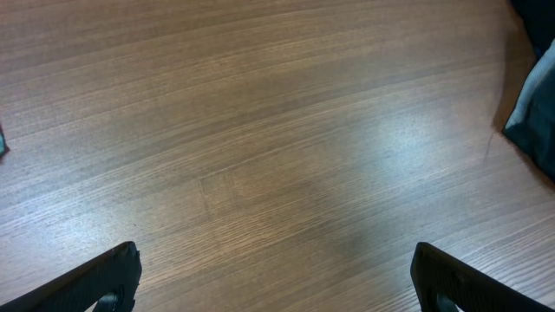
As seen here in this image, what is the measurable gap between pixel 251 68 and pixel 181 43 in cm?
9.2

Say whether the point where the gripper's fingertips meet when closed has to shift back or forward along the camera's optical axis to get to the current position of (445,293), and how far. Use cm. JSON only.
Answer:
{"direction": "back", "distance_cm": 1.7}

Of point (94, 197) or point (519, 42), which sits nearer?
point (94, 197)

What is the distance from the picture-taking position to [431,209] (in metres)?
0.403

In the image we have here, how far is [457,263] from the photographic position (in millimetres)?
76

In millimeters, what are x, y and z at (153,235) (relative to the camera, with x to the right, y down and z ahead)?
(-142, 90, 320)

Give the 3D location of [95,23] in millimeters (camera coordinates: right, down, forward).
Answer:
(-219, -160, 334)

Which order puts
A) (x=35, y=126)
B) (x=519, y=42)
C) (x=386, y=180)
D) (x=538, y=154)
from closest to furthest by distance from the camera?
(x=35, y=126) → (x=386, y=180) → (x=538, y=154) → (x=519, y=42)

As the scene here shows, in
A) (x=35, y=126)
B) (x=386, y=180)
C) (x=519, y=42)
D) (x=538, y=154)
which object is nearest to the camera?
(x=35, y=126)

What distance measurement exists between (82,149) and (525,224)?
0.632 meters

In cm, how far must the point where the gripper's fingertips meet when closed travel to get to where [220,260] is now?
26.2

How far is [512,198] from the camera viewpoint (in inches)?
17.23

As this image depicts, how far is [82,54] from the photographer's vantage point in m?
0.327

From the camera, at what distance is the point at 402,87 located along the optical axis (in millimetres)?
417

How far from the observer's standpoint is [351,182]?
38.1 cm

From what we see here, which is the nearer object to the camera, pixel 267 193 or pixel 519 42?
pixel 267 193

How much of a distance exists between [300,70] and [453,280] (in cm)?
34.6

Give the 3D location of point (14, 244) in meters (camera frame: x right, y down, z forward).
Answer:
(-0.275, 0.092, 0.290)

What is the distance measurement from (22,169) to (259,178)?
25.9cm

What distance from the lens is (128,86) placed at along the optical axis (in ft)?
1.094

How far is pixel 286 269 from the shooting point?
34.8cm

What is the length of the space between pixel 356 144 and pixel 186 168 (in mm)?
227

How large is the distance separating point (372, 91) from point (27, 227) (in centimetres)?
44.9

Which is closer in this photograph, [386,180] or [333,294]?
[333,294]

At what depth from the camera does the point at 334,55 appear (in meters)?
0.399

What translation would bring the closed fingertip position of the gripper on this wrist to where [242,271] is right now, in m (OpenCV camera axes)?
(-0.042, 0.104, 0.241)

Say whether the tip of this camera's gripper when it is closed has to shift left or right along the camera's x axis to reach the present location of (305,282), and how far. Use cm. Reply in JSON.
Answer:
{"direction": "right", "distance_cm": 3.5}
